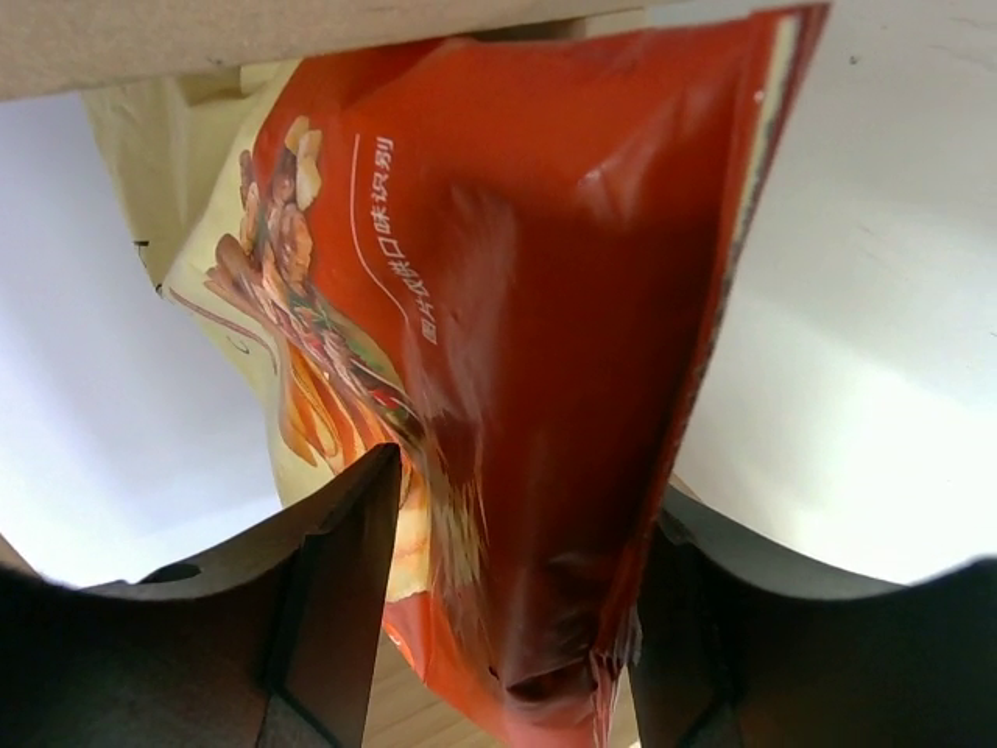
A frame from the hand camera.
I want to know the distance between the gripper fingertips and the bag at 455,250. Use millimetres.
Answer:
~71 millimetres
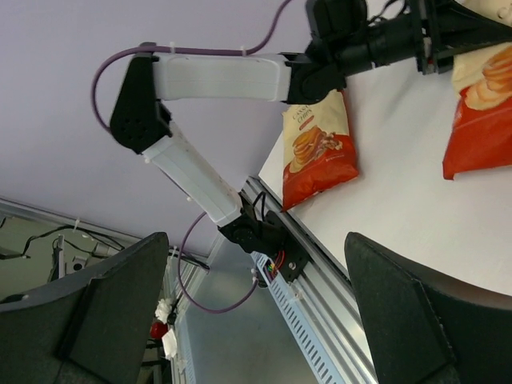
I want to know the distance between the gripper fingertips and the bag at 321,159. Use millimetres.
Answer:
~447 millimetres
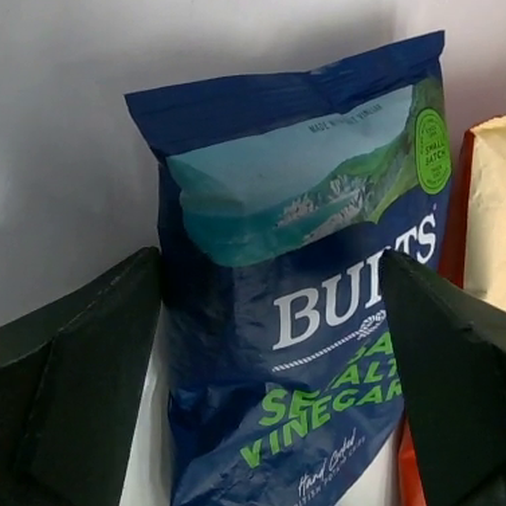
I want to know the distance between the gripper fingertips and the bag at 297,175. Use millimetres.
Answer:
~30 millimetres
